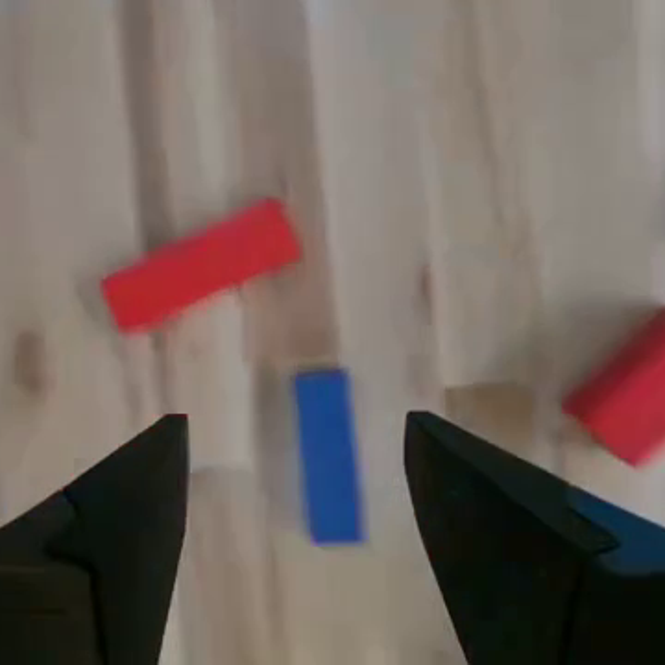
(1) To grasp the blue block at (x=320, y=386), what opening width is needed in cm? A rough figure will do.
Solution: Roughly 2 cm
(2) What length does the blue block at (x=320, y=386) have in cm? A rough figure will do.
Solution: Roughly 8 cm
